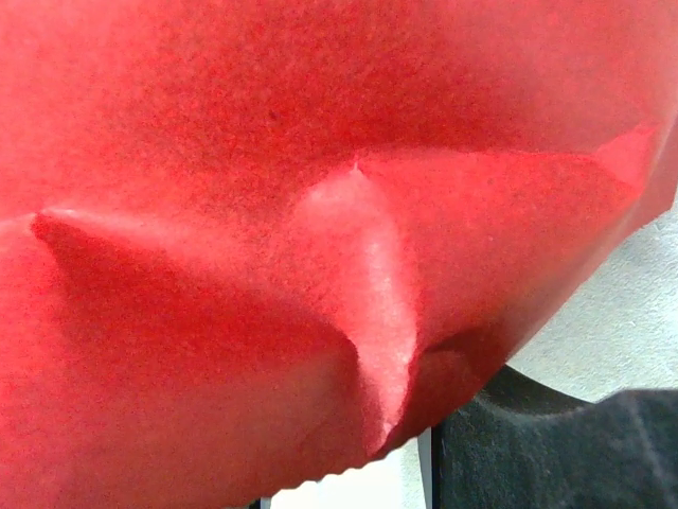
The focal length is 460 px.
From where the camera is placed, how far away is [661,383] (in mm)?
128

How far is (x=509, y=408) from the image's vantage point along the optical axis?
64 millimetres

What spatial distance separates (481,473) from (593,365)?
0.098 metres

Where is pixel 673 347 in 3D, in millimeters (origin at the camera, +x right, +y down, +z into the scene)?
(95, 26, 126)

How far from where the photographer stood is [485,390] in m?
0.077

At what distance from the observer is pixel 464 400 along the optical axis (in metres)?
0.073

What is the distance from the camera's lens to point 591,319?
0.450 feet

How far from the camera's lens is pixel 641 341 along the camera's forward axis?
0.427 ft

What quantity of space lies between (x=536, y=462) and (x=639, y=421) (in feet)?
0.067

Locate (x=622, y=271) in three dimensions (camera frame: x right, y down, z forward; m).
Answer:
(0.083, 0.005, 0.131)

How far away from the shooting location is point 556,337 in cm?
14.4

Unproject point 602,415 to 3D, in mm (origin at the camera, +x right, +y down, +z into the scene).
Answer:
(22, 13, 37)

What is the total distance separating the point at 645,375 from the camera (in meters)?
0.131

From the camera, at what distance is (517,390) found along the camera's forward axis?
0.075 meters
